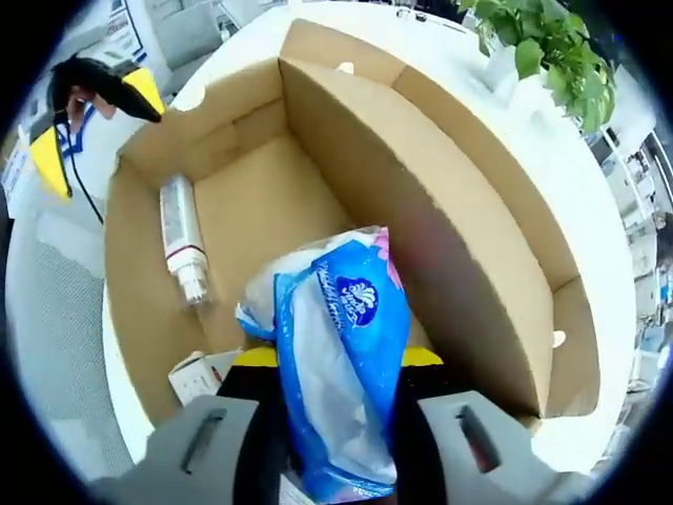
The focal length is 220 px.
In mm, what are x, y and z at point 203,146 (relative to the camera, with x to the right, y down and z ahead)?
(-114, -87, 149)

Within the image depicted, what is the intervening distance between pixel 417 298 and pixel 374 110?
0.378ft

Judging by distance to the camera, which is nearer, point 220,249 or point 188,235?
point 188,235

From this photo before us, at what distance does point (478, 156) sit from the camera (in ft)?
0.56

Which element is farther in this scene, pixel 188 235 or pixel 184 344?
pixel 188 235

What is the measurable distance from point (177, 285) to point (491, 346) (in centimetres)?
20.1

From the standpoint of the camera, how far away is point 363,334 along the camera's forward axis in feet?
0.23

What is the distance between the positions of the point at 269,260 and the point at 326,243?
75 mm

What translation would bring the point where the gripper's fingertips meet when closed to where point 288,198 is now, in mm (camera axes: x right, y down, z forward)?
(-51, -96, 47)

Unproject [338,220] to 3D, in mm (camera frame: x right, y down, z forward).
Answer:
(1, -22, 169)

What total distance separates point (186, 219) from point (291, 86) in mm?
129

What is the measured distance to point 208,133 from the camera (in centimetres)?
14.2

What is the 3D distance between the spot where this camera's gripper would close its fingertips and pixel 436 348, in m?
0.06

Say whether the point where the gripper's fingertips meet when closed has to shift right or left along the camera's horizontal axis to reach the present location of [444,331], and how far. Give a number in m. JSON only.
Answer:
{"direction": "right", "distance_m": 0.052}

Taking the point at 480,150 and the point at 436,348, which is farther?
the point at 480,150

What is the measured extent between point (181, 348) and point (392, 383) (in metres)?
0.12

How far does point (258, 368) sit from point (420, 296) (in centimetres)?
9.6

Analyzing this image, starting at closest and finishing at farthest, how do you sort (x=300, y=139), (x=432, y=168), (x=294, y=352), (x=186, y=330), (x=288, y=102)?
1. (x=294, y=352)
2. (x=432, y=168)
3. (x=186, y=330)
4. (x=288, y=102)
5. (x=300, y=139)

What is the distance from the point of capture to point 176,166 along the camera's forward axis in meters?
0.14

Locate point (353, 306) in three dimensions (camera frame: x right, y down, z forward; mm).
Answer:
(6, 20, 74)

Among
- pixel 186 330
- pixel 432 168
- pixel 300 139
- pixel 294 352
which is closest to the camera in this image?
pixel 294 352

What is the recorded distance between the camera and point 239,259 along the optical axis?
0.516ft

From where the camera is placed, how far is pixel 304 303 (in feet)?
0.25

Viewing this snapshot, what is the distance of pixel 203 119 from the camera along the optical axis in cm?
12.8

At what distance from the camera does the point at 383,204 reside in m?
0.12

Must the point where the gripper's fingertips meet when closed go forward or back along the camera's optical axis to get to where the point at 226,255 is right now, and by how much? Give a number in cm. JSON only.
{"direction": "forward", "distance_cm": 3.0}

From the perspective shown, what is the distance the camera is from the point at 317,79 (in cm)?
10.7
